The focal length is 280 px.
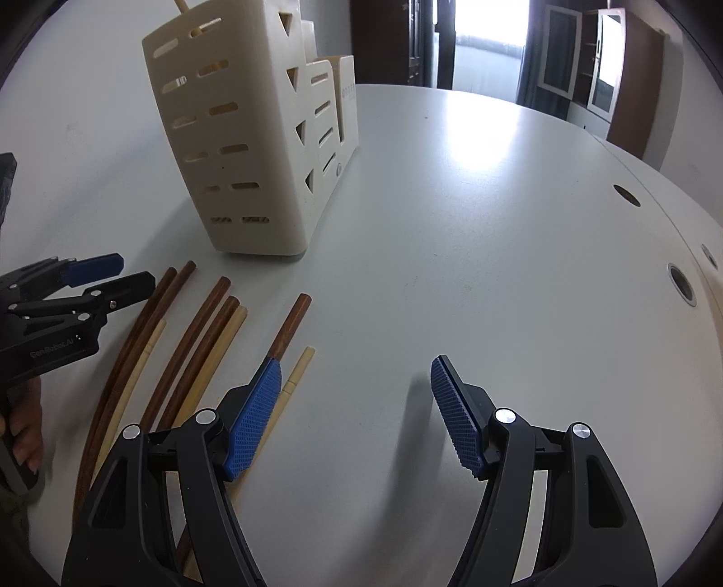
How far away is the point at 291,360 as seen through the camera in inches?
5.21

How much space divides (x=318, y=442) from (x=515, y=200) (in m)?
0.248

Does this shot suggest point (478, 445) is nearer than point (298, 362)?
Yes

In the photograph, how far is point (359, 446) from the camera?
106 mm

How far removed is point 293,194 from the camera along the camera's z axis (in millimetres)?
144

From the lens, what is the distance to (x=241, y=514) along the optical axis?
3.30 inches

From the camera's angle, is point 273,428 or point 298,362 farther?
point 298,362

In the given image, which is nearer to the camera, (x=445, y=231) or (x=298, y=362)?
(x=298, y=362)

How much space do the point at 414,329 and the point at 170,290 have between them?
6.54 inches

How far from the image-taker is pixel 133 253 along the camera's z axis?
0.198 metres

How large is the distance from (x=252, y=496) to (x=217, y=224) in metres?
0.160

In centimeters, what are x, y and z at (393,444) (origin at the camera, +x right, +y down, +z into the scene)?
(1.4, 6.3, 10.6)

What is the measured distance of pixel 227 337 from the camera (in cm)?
13.8

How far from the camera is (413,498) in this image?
0.090 meters

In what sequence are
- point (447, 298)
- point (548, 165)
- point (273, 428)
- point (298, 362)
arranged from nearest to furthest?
point (273, 428) < point (298, 362) < point (447, 298) < point (548, 165)

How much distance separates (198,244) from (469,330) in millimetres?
207

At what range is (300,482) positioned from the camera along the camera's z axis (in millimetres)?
96

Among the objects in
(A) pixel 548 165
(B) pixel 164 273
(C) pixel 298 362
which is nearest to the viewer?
(C) pixel 298 362

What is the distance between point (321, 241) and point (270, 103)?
0.101m

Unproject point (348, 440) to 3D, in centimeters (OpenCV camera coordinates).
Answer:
(-0.6, 6.2, 10.8)

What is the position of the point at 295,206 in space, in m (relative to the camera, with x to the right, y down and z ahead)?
(-0.038, -0.051, 0.150)

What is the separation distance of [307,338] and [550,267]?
0.563ft

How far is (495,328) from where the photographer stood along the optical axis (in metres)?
0.139
